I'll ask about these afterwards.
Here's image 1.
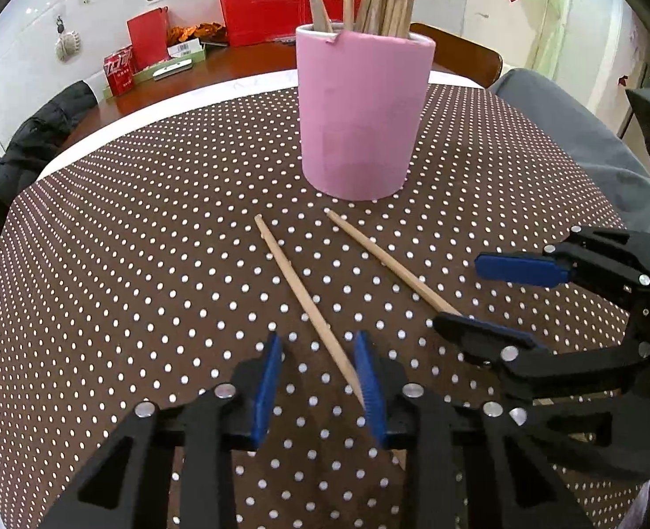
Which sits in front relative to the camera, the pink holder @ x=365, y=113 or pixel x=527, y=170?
the pink holder @ x=365, y=113
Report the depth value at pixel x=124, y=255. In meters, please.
0.152m
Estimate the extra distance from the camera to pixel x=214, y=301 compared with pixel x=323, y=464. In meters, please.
0.041m
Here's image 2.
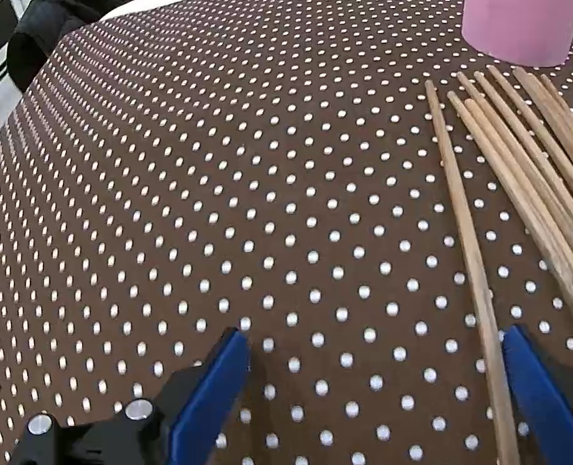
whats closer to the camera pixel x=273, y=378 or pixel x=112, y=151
pixel x=273, y=378
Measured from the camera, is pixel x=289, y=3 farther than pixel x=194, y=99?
yes
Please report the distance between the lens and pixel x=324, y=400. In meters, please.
0.112m
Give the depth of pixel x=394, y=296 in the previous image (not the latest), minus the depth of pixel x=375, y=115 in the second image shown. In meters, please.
-0.041m
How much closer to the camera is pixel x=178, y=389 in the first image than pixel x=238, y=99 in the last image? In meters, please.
0.102m
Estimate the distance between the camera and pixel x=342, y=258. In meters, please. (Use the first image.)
0.154m
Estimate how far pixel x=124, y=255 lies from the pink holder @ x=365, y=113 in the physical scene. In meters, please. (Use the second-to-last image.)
0.179m
